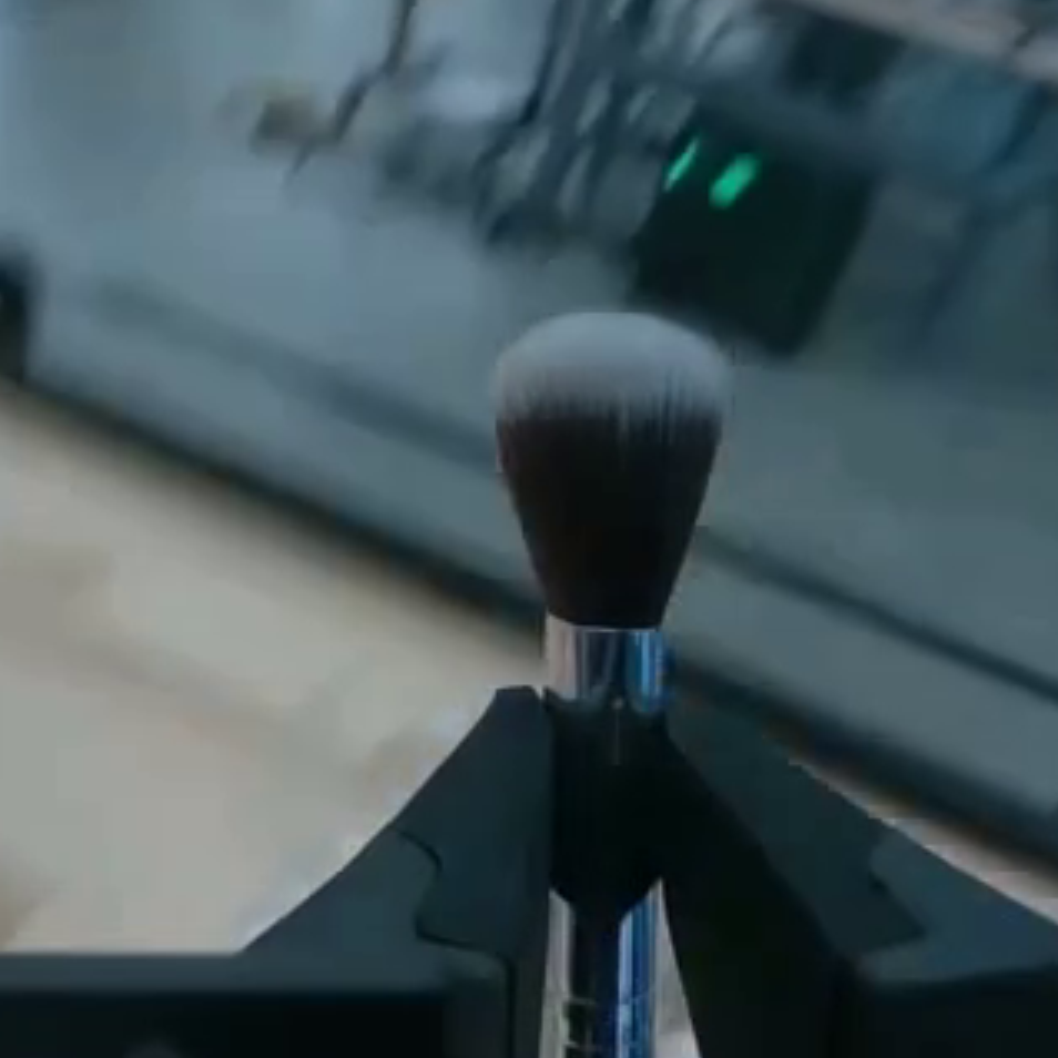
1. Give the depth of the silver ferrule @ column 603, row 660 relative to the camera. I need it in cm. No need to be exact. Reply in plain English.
The distance between the lens and the silver ferrule @ column 603, row 660 is 10 cm.
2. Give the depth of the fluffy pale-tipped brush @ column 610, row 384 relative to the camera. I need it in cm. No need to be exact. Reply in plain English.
The distance between the lens and the fluffy pale-tipped brush @ column 610, row 384 is 9 cm.
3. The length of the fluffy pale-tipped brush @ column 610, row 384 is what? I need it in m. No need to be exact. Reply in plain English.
Measured end to end, the fluffy pale-tipped brush @ column 610, row 384 is approximately 0.03 m.
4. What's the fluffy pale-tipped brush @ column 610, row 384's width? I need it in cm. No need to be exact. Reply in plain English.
The true width of the fluffy pale-tipped brush @ column 610, row 384 is 2 cm.
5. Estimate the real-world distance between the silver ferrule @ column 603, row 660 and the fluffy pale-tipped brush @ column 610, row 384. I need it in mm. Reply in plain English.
In the real scene, the silver ferrule @ column 603, row 660 and the fluffy pale-tipped brush @ column 610, row 384 are separated by 24 mm, point to point.
